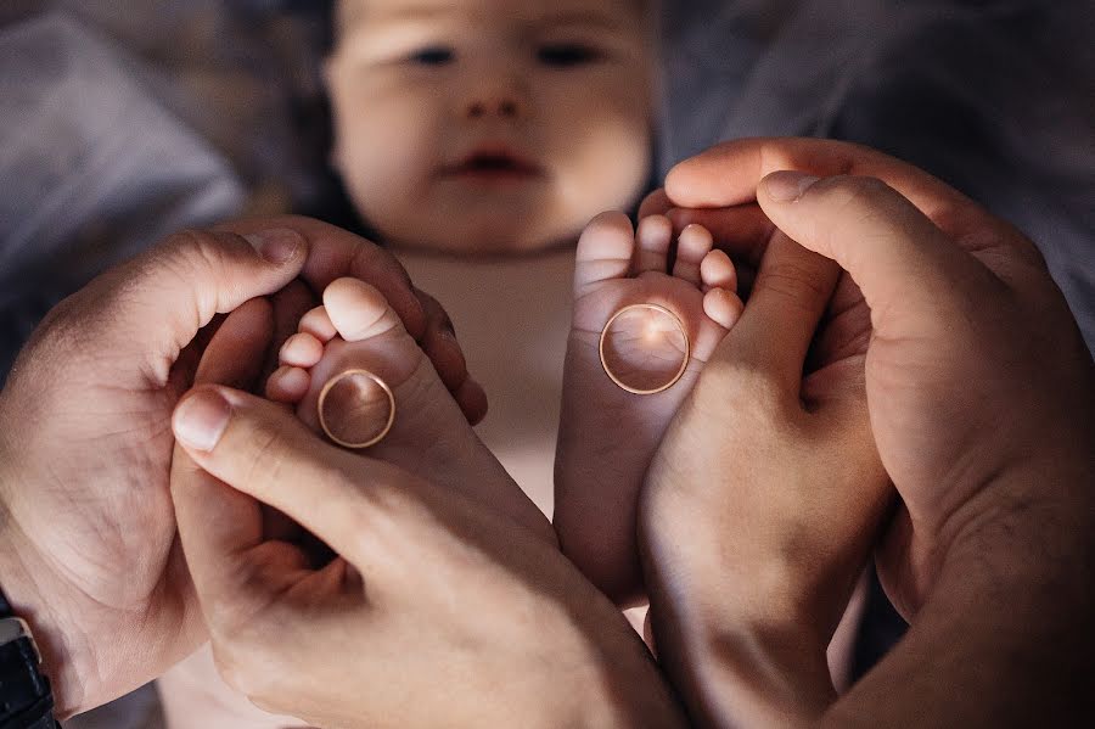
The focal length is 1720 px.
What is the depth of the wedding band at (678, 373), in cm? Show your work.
Endpoints: (644, 302), (644, 396)
True span: about 2.2 cm
Apparent span = 396 - 302 = 94 px
Distance from the camera = focal length * true span / apparent span = 1720 * 2.2 / 94 = 40.3 cm
